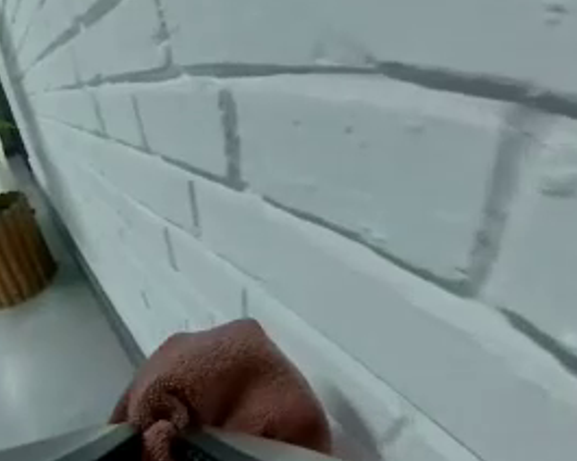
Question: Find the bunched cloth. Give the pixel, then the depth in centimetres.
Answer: column 227, row 383, 10.8 centimeters

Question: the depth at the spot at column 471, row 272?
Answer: approx. 10.7 centimeters

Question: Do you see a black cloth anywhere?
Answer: no

